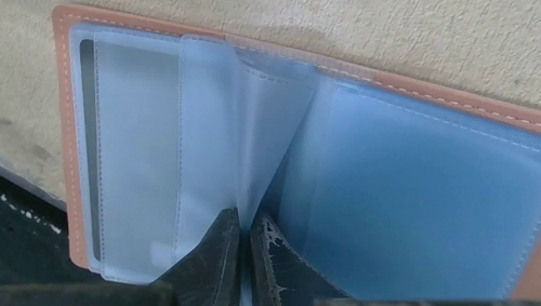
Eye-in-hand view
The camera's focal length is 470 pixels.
Question: What's the camera's distance to the surface at (x=516, y=180)? Use inches.
Answer: 4.5

Question: Okay, how far behind the surface at (x=330, y=165) does the surface at (x=60, y=186) sit? Use inches.
Answer: 2.3

Question: distance camera the surface at (x=525, y=75)
Use inches.
Answer: 4.3

